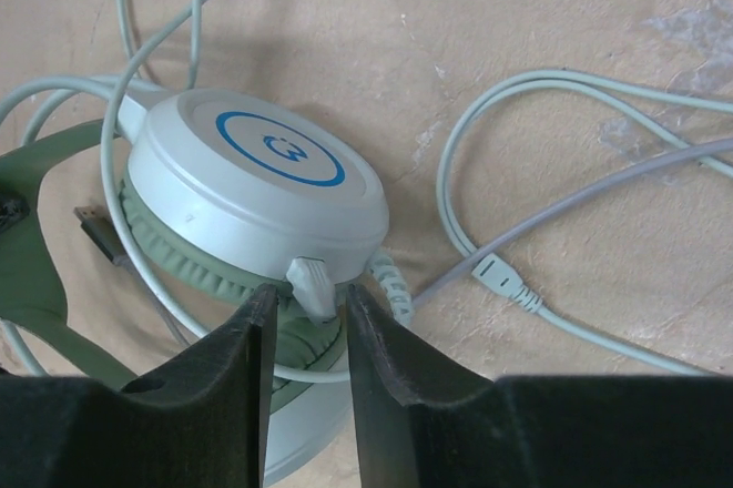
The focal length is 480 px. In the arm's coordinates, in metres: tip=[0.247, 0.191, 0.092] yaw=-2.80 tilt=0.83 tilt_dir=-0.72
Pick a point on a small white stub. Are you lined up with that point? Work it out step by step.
Small white stub: at (312, 285)
Where the gripper would land, going straight down: (310, 293)
Error right in the image ≈ 0.004 m
Error up in the image ≈ 0.004 m
Image right, in the arm's axes = (cos(yaw), sin(yaw)) = (cos(-2.80), sin(-2.80)) = (-0.942, -0.335)
Image up, in the arm's axes = (-sin(yaw), cos(yaw)) = (0.335, -0.942)
Move = error right · image right + error up · image up = 0.004 · (-0.942, -0.335) + 0.004 · (0.335, -0.942) = (-0.002, -0.005) m
Goal = tip + move = (0.247, 0.191) + (-0.002, -0.005) = (0.245, 0.186) m
Length of the move = √((-0.002)² + (-0.005)²) = 0.005 m
Lined up (within 0.02 m)? 0.005 < 0.02, so yes
